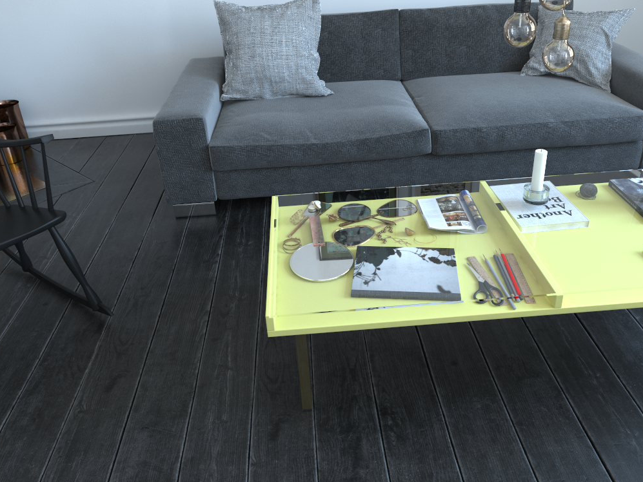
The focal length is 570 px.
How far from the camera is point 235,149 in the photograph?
7.79 feet

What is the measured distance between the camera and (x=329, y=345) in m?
1.84

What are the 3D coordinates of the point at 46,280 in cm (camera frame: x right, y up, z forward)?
(-104, -15, 218)

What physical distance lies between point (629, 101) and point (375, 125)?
1.21m

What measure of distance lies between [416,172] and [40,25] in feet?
7.67

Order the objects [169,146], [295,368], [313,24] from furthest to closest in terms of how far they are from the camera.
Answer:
[313,24], [169,146], [295,368]

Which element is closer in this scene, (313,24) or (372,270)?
(313,24)

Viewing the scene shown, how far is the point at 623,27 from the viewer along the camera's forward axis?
3336 millimetres

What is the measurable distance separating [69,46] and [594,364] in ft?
10.2

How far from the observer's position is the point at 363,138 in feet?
7.84

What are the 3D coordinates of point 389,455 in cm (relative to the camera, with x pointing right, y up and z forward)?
(17, -54, 150)

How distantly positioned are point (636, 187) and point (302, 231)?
6.66 m

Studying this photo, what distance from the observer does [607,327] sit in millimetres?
1845

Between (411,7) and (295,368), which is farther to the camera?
(411,7)

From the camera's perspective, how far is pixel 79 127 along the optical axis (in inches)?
137

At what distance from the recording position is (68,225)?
8.48 ft

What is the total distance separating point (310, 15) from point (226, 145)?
0.87 meters

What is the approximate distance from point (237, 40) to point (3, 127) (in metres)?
1.58

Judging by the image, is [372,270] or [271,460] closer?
[271,460]

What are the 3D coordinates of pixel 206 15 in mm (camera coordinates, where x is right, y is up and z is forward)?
(-671, 1307, 3172)

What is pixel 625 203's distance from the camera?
10850mm

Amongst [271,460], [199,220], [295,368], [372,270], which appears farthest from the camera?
[372,270]

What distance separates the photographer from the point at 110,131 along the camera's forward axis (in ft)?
11.5
